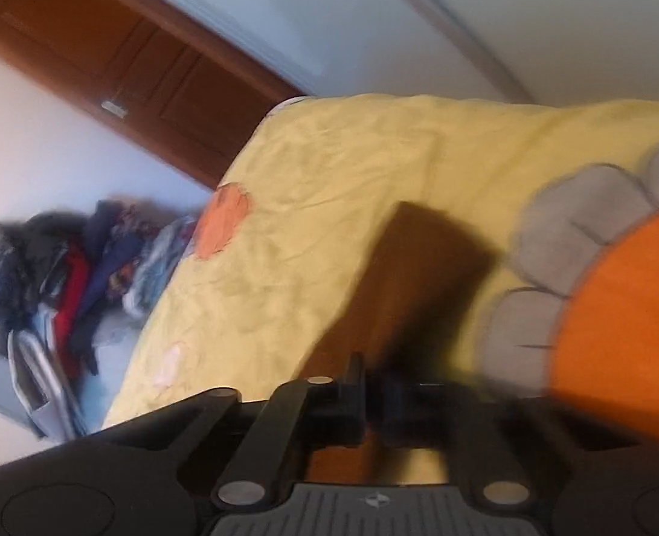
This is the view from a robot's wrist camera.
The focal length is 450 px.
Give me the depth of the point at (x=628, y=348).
9.3 cm

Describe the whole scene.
A black gripper reaches over fabric printed with large flowers, with a blurry brown object in front of its jaws. A heap of mixed clothing sits off to the left, near a pale wall. A wooden door and a pale panelled surface are visible at the top, and the view is tilted.

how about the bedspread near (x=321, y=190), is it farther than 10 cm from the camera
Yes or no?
Yes

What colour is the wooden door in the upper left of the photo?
The door is reddish brown.

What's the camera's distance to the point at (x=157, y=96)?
205.2 cm

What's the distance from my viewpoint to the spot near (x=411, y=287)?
15.4 cm

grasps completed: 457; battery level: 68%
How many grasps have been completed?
457 grasps have been completed.

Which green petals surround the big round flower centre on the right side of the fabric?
The petals around that flower centre are grey, not green.

